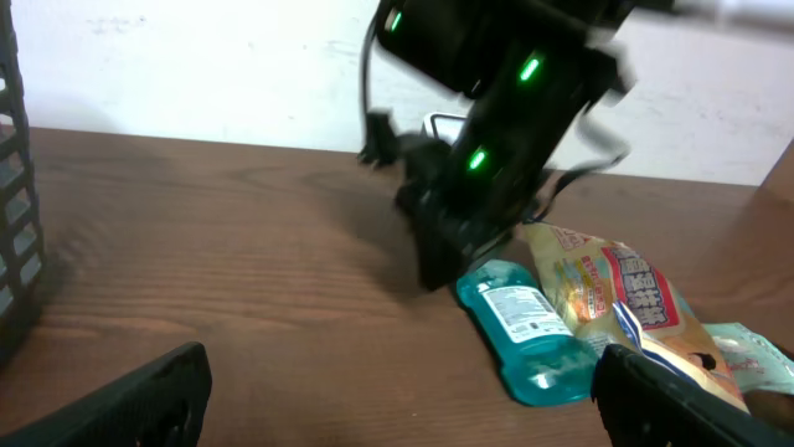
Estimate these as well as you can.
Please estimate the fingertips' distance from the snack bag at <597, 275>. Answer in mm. Measured at the fingertips, my distance to the snack bag at <597, 275> is 328 mm.
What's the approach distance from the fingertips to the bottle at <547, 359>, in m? The along-axis distance from the fingertips to the bottle at <547, 359> works out to 0.157 m.
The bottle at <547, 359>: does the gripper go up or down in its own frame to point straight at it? For pointing at the bottle at <547, 359>, the required vertical shift in the end effector's frame is down.
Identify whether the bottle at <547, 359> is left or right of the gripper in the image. In this image, the bottle at <547, 359> sits on the gripper's right.
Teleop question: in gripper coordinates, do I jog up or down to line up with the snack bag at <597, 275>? In the gripper's own frame, the vertical direction toward the snack bag at <597, 275> is down.
